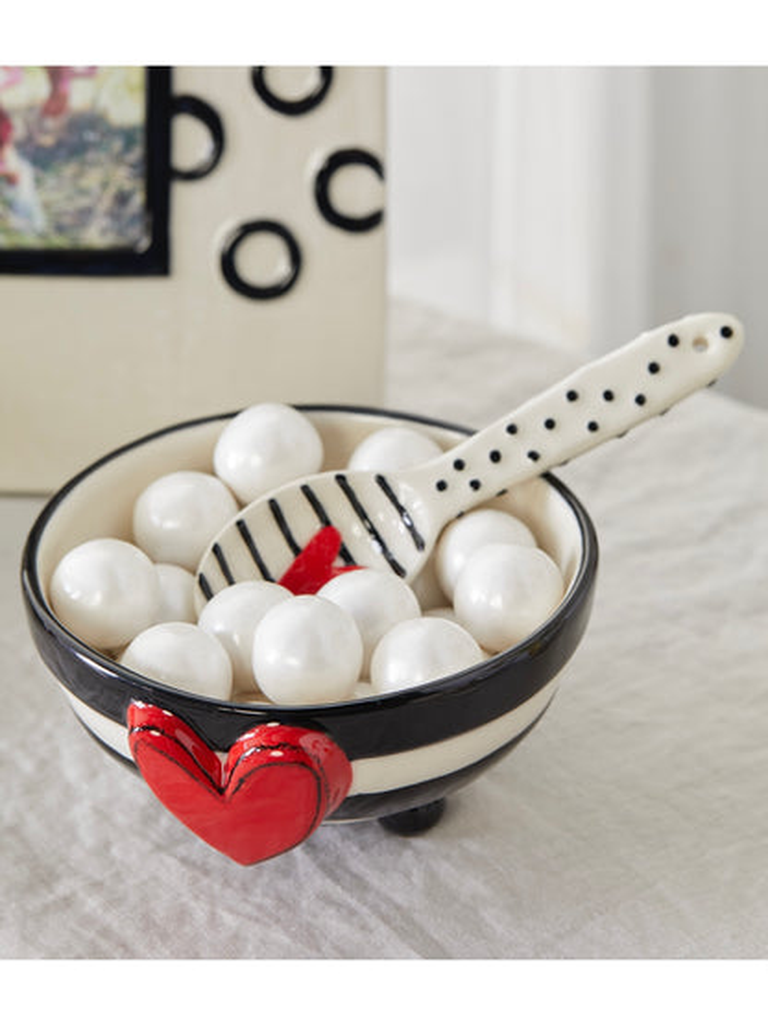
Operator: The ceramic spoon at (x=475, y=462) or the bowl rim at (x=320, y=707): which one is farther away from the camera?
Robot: Probably the ceramic spoon.
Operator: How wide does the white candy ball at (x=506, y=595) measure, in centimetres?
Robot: It measures about 2.5 centimetres.
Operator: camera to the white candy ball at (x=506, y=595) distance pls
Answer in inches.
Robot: Its depth is about 18.7 inches.
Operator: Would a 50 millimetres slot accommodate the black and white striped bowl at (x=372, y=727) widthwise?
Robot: no
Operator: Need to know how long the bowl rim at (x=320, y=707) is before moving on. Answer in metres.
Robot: Probably 0.121 metres.
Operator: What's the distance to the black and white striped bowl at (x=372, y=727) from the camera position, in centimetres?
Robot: Roughly 42.5 centimetres.
